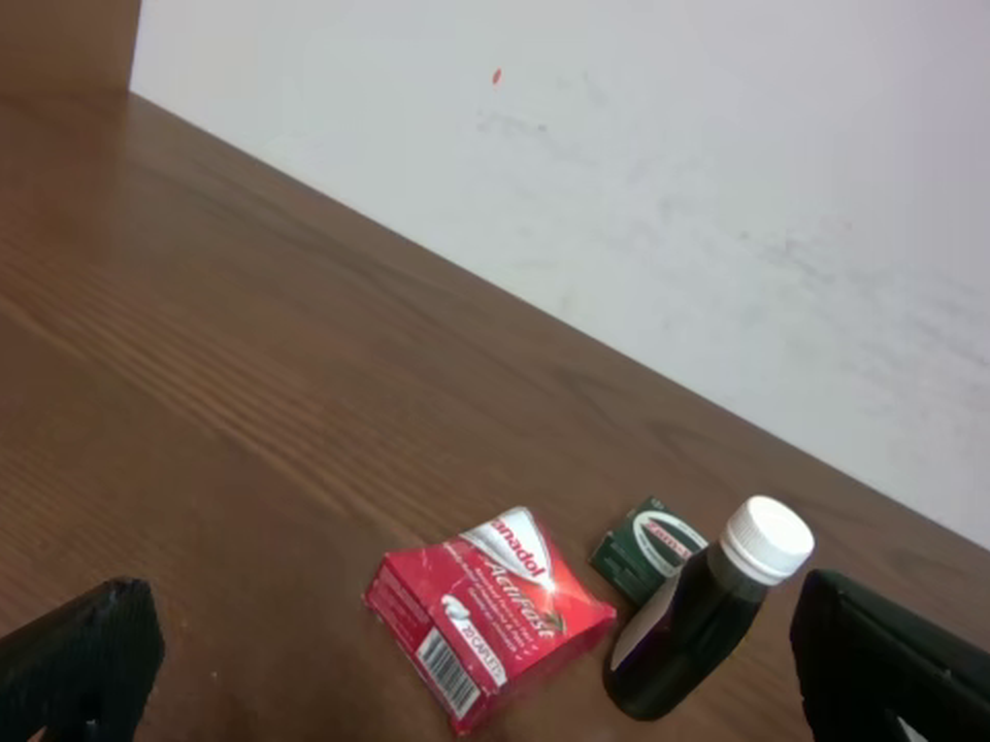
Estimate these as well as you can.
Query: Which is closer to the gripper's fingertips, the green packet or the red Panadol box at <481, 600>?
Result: the red Panadol box
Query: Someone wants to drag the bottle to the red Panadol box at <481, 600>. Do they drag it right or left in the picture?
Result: left
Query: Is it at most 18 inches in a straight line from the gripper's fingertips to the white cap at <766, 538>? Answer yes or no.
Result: yes
